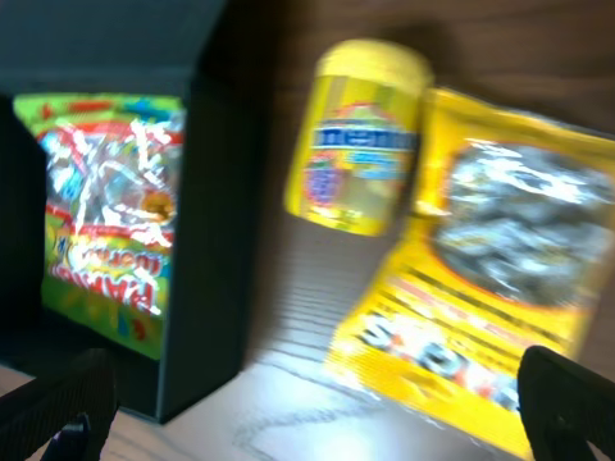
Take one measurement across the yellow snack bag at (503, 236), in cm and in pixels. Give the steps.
Real size ~ 15.9 cm
Opposite edges: (427, 413), (553, 122)
Size in pixels = sqrt((553 - 427)**2 + (413 - 122)**2) = 317 px
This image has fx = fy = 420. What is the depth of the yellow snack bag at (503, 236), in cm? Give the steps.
Depth = focal length * real size / size in pixels = 420 * 15.9 / 317 = 21.1 cm
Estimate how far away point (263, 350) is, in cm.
28.2
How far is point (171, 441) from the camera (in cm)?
31.2
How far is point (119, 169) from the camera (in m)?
0.28
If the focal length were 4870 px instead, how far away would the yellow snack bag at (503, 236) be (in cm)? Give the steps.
Depth = focal length * real size / size in pixels = 4870 * 15.9 / 317 = 244.3 cm
